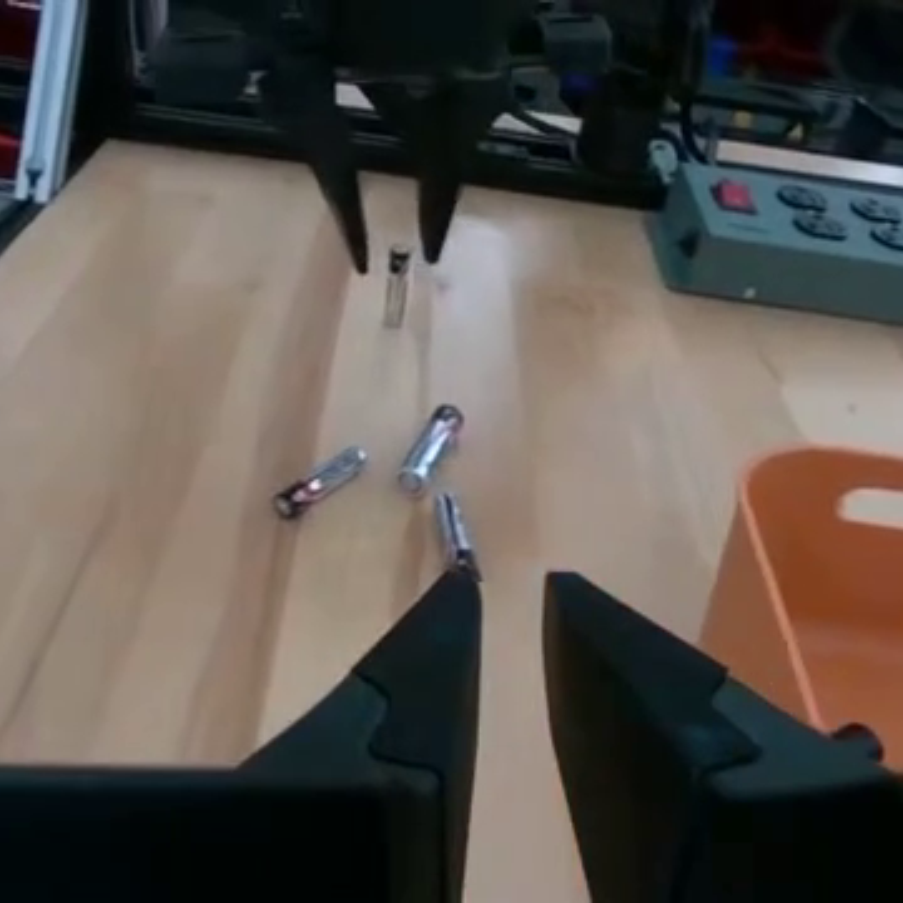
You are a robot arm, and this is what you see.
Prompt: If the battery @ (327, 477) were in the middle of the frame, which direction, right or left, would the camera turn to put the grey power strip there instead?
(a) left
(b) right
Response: b

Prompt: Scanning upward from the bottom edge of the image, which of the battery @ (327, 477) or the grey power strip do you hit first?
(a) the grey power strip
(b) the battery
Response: b

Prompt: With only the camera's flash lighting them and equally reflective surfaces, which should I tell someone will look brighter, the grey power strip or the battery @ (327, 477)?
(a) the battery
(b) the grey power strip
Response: a

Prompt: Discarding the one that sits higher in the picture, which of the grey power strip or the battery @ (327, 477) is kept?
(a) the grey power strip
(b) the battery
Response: b

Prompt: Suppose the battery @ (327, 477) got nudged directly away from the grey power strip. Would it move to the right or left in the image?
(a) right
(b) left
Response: b

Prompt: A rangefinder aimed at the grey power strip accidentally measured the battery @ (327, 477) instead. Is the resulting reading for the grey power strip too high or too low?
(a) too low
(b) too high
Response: a

